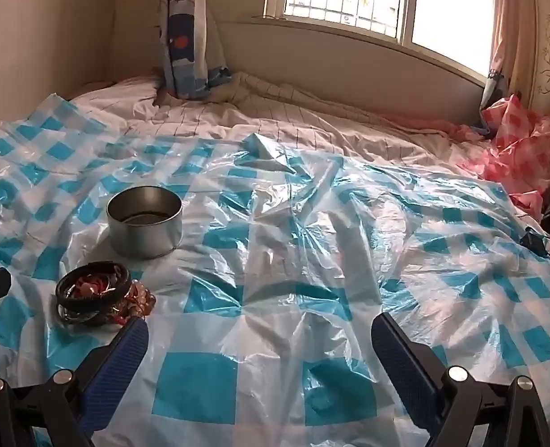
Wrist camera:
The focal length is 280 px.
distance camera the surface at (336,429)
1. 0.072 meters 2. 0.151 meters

2. 0.151 meters

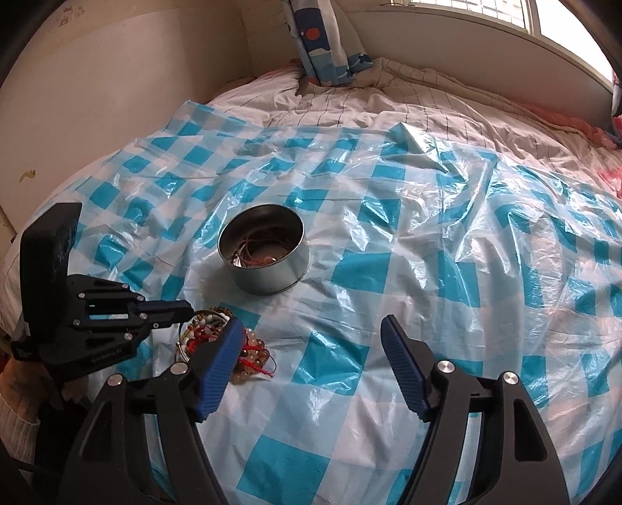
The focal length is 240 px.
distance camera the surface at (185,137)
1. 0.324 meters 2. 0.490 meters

2. 0.490 meters

